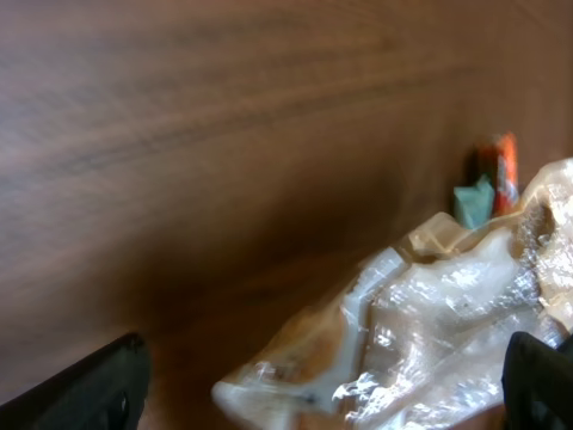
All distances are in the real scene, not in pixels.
### What is the direct line distance between the spot at pixel column 276, row 195 and the spot at pixel column 256, row 112?
40 millimeters

### What is the direct line distance between the spot at pixel column 72, row 106 and the spot at pixel column 540, row 18?
630 millimeters

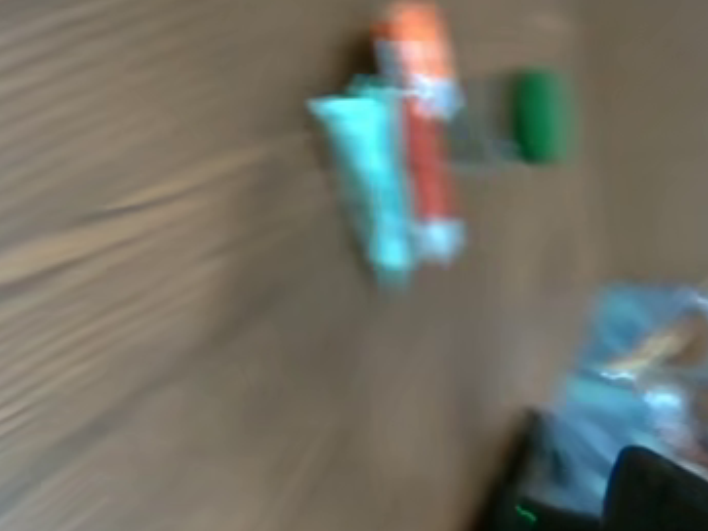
### What is the direct line distance between the spot at pixel column 372, row 286 and the spot at pixel column 226, row 208?
150 millimeters

### What is the direct line distance between the spot at pixel column 682, row 132 and the spot at pixel column 339, row 21?
691 millimeters

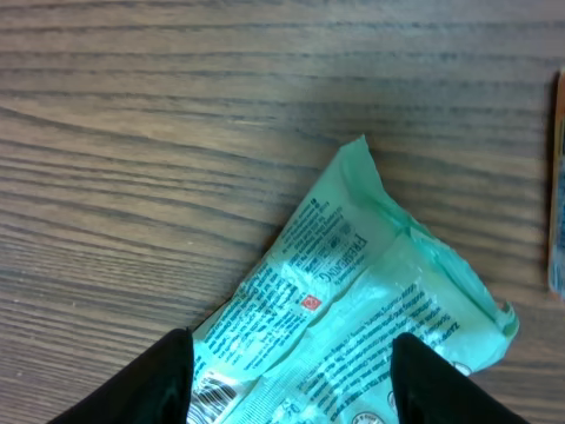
### What is the direct line distance between the spot at pixel column 218, row 304 and the spot at pixel column 181, row 309?
16 millimeters

### What is the direct line distance between the spot at pixel column 325, row 151 and the spot at pixel column 500, row 194?
61 millimeters

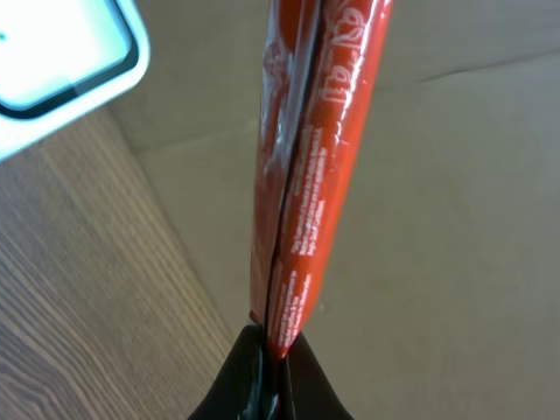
### What is the direct line distance between the spot at pixel column 249, row 63 and the spot at pixel column 366, row 372?
321 millimeters

### What is the direct line distance between the spot at pixel column 506, row 34 and the spot at pixel column 529, row 65?
24 millimeters

